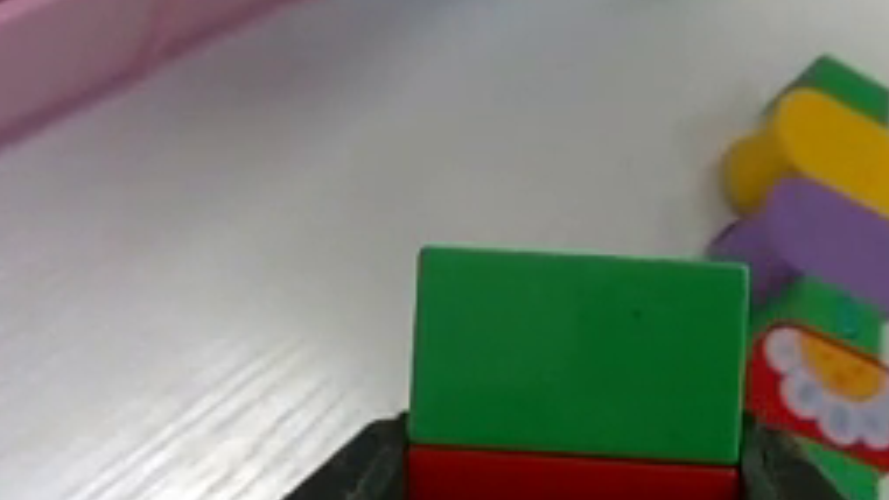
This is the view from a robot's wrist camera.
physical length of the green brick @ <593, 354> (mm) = 32
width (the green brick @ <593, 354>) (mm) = 19
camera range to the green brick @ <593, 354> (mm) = 131
